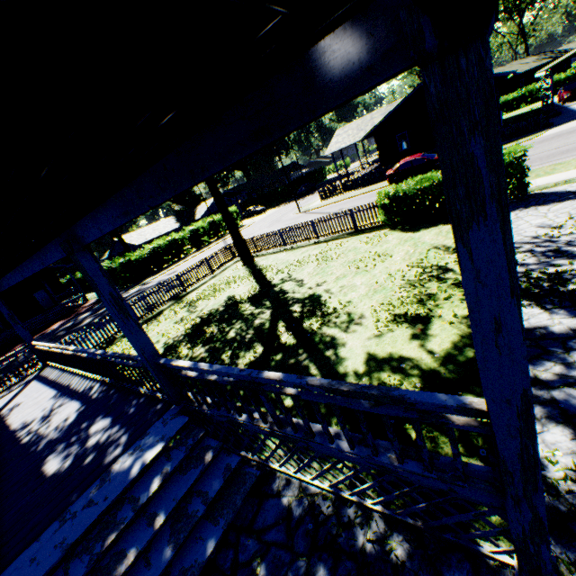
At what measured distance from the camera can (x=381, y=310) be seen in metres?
7.57

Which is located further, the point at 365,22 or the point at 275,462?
the point at 275,462

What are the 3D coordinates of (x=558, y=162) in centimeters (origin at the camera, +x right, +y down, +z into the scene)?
(1187, -551, 1264)

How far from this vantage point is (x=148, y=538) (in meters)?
3.61

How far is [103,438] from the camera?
5391 millimetres

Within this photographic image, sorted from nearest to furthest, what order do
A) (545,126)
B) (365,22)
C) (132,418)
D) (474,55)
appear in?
(474,55)
(365,22)
(132,418)
(545,126)

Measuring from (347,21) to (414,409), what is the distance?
2636 mm

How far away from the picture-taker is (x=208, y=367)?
4.00 m

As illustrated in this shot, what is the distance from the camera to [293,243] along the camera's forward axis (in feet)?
60.1

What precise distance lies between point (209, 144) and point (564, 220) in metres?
10.2

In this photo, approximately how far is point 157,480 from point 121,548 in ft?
2.50

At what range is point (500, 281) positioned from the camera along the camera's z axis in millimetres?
1463

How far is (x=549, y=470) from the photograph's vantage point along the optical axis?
10.7 ft

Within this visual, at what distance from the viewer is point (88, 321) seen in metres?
22.2

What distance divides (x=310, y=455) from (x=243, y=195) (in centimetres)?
6795

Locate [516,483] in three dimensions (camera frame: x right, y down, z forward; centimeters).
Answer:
(163, 140, 206)

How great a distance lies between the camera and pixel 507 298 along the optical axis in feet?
4.88

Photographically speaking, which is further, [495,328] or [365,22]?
[495,328]

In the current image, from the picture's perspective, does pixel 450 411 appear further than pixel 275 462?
No

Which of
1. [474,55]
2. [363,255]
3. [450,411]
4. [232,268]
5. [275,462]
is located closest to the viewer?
[474,55]

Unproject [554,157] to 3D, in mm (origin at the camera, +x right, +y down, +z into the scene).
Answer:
(12805, -6241, 13820)

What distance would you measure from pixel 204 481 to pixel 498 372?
14.1 ft

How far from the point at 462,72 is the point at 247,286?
1346 cm
